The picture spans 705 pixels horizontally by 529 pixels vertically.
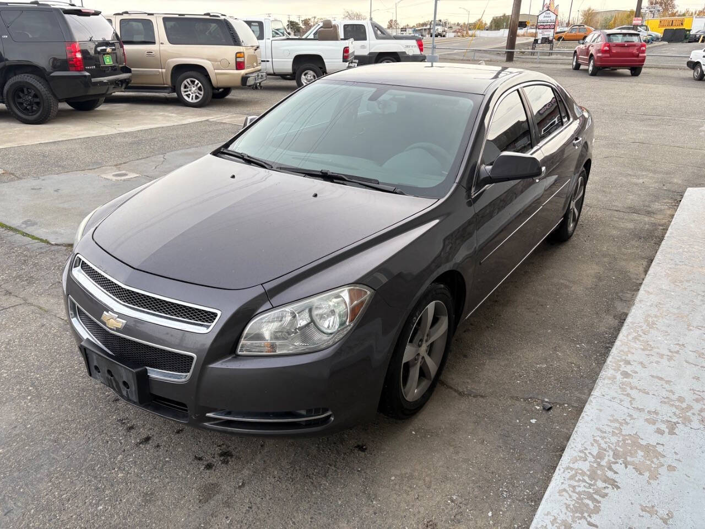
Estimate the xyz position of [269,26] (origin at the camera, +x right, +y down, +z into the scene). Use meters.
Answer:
(-2.27, -6.51, 15.89)

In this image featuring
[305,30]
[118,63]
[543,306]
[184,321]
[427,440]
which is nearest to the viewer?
[184,321]

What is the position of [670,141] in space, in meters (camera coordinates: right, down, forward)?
(5.44, -2.10, 9.93)

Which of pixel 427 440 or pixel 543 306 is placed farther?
pixel 543 306

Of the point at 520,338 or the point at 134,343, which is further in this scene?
the point at 520,338

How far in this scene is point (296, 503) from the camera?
7.97ft

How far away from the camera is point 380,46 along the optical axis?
1695cm

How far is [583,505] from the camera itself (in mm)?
2322

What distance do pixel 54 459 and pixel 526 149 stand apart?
327 cm

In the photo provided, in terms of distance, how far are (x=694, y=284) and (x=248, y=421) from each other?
348 centimetres

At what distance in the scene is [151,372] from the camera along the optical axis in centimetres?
236

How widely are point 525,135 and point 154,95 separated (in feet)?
42.4

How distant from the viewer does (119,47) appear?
35.3ft

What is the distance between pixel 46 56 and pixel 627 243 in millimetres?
9272

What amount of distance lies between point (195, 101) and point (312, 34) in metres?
5.28

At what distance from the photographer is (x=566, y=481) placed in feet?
8.00

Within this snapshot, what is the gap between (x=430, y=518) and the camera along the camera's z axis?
2.37 metres

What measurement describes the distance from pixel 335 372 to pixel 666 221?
5.10 m

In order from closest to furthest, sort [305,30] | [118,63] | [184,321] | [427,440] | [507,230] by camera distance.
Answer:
[184,321] < [427,440] < [507,230] < [118,63] < [305,30]

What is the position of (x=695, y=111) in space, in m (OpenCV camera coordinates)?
(7.86, -3.50, 13.27)

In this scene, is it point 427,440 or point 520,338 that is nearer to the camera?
point 427,440

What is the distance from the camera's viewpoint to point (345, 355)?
230 centimetres

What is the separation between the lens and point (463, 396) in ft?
10.4
